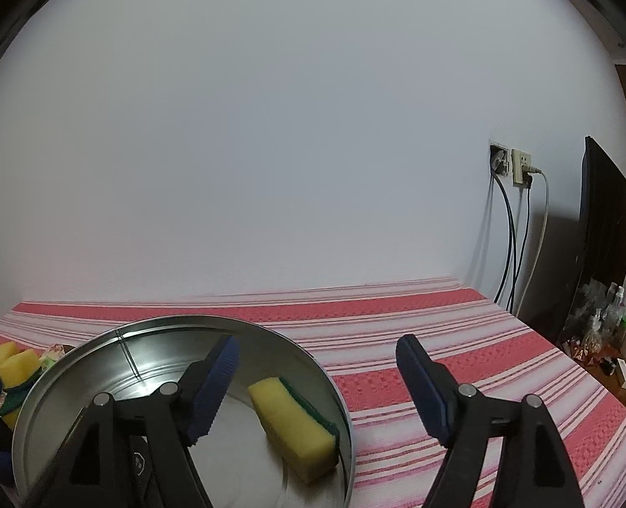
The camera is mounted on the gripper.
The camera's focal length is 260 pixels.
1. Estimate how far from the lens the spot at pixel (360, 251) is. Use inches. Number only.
20.2
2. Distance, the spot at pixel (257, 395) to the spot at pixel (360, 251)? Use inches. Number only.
15.5
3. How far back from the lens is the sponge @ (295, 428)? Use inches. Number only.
5.2
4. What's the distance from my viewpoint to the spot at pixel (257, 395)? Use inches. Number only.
6.2
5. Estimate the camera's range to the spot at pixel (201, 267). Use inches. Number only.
18.4
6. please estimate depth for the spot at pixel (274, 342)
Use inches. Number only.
8.0
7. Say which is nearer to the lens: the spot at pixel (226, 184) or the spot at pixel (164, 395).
spot at pixel (164, 395)
